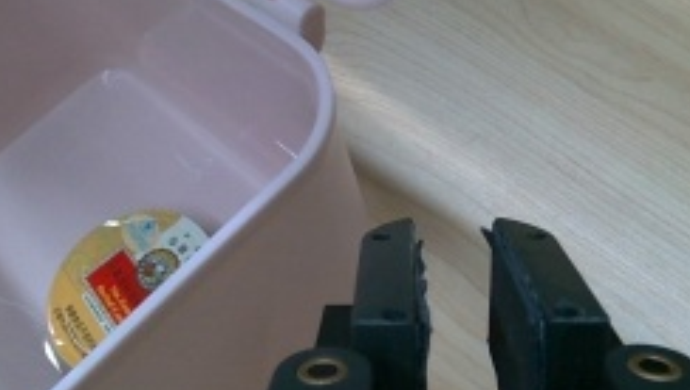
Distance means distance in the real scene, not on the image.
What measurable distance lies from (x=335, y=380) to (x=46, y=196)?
27.4cm

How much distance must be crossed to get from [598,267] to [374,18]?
0.170 meters

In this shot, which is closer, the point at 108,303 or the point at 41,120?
the point at 108,303

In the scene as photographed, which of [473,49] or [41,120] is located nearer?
[473,49]

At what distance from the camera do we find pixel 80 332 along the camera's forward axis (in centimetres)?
23.8

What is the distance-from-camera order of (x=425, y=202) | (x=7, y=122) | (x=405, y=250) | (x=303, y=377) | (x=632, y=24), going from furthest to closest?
(x=7, y=122), (x=632, y=24), (x=425, y=202), (x=405, y=250), (x=303, y=377)

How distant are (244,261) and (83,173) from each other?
0.641 feet

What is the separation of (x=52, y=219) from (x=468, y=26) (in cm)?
21.7

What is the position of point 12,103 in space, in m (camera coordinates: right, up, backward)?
(-0.159, 0.044, -0.313)

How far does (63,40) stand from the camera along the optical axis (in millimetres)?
311

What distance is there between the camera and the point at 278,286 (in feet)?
0.504

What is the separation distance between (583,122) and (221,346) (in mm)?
193

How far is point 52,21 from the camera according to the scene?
0.991ft

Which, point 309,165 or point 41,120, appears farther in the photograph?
point 41,120

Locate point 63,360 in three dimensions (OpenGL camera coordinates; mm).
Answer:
(-104, -62, -237)

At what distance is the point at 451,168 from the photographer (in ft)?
0.880

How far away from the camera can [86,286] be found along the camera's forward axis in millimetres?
247

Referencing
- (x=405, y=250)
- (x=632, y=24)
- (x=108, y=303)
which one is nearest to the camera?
(x=405, y=250)

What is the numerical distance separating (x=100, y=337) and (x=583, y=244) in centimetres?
18.9

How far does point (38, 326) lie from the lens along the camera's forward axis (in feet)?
0.883

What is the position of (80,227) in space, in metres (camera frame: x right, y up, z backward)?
(-0.119, -0.015, -0.290)

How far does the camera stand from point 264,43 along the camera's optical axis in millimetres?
158

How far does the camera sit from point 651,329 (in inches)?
8.54
